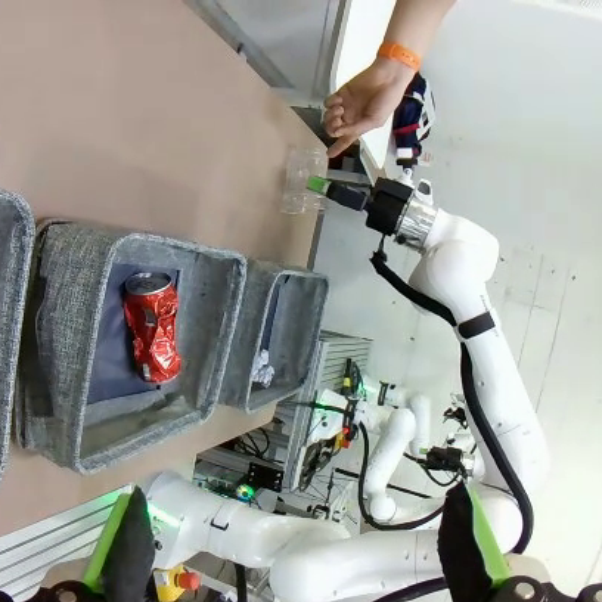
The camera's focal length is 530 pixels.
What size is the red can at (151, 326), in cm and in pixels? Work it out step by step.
True size ≈ 12.6 cm
Edge pixels: (149, 273), (154, 382)
Size in pixels = √((154 − 149)² + (382 − 273)²) = 109 px
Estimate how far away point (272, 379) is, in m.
1.014
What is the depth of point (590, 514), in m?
3.141
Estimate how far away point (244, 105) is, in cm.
70.6
